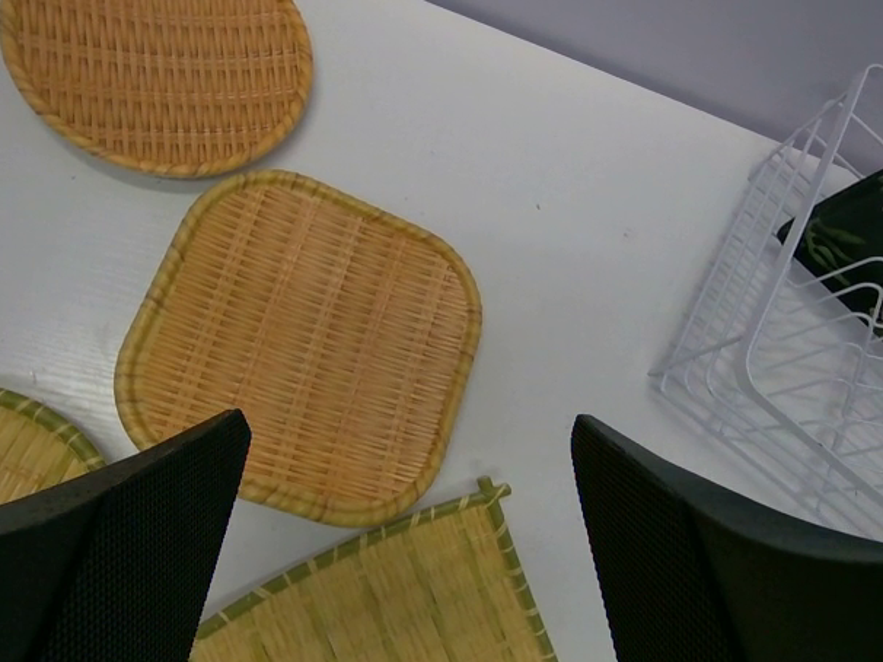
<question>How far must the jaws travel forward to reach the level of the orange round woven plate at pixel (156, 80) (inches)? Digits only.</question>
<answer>11.0</answer>
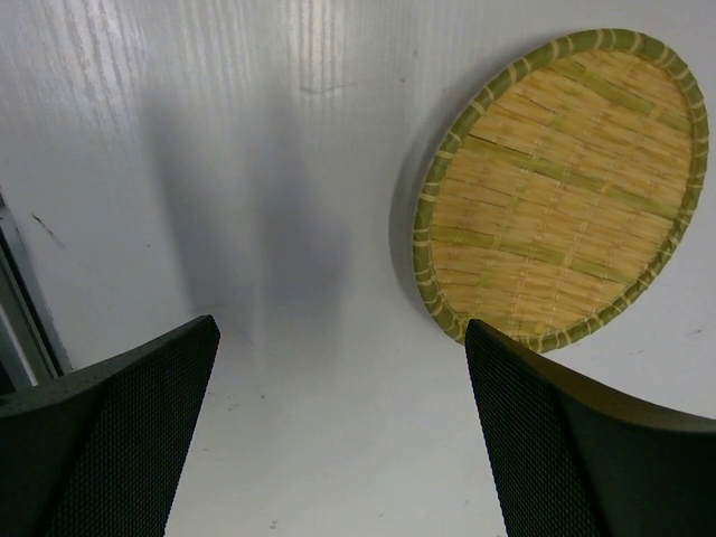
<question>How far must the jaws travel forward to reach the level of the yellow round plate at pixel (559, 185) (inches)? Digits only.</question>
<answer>4.2</answer>
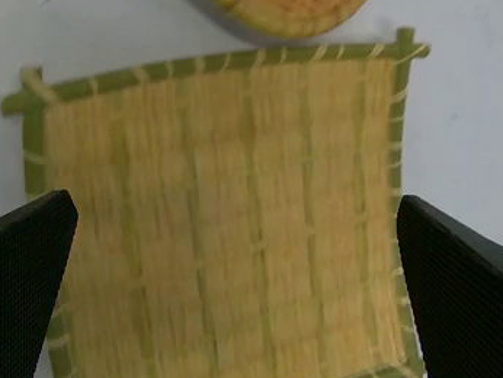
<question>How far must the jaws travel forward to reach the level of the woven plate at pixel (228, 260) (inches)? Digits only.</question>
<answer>2.2</answer>
